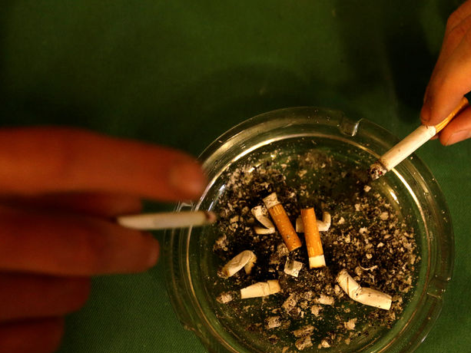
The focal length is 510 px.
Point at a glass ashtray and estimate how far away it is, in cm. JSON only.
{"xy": [340, 186], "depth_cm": 27.5}
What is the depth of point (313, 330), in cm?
26.7
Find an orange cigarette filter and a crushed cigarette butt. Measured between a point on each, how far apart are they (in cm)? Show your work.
Orange cigarette filter: at (313, 239), depth ≈ 25.2 cm
Crushed cigarette butt: at (282, 222), depth ≈ 25.6 cm
Difference in the image plane ≈ 1.7 cm
Depth difference = 25.6 - 25.2 = 0.4 cm
Straight-line distance = √(difference in the image plane² + depth difference²) = √(1.7² + 0.4²) = 1.7 cm
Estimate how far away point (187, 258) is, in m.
0.273
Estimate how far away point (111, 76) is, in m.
0.288
